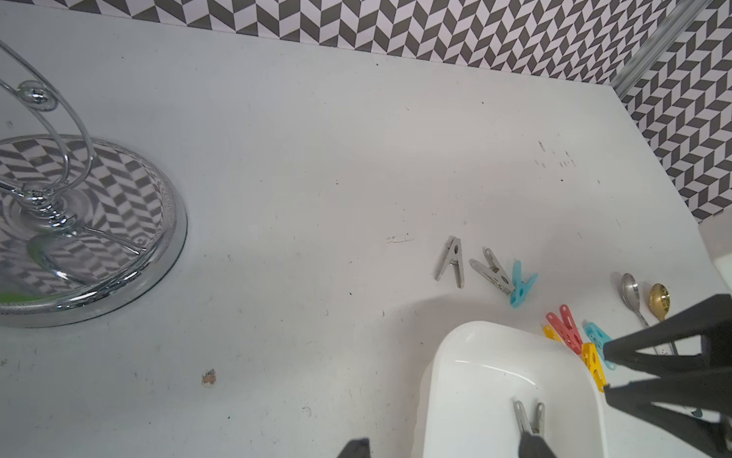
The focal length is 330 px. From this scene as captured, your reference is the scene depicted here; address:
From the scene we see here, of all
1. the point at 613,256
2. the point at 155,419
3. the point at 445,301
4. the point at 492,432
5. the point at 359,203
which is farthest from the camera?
the point at 613,256

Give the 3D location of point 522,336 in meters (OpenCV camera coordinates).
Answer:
(0.143, 0.092, 0.276)

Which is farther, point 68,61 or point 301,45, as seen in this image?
point 301,45

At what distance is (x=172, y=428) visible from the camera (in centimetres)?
25.8

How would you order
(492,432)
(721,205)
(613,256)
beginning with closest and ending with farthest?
1. (492,432)
2. (613,256)
3. (721,205)

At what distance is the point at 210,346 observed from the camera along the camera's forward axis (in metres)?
0.288

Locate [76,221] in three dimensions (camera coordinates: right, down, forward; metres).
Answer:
(-0.216, -0.003, 0.301)

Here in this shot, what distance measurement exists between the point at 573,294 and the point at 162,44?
56.6cm

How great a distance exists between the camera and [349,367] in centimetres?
29.7

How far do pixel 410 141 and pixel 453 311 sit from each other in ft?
0.749

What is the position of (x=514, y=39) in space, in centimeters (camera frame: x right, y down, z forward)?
(26.3, -31.0, 56.6)

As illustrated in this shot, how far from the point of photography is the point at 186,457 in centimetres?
25.1

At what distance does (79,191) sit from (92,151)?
33 mm

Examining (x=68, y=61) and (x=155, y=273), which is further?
(x=68, y=61)

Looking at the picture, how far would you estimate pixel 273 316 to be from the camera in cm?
30.8

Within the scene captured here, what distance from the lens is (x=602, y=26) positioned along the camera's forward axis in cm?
57.8

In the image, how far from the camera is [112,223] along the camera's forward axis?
1.009ft

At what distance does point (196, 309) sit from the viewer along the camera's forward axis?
30.0cm

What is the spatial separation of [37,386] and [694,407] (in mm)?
412

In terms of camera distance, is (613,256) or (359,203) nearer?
(359,203)

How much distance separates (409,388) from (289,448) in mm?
108

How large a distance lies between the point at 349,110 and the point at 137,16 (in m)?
0.246

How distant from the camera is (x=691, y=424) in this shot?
0.153m
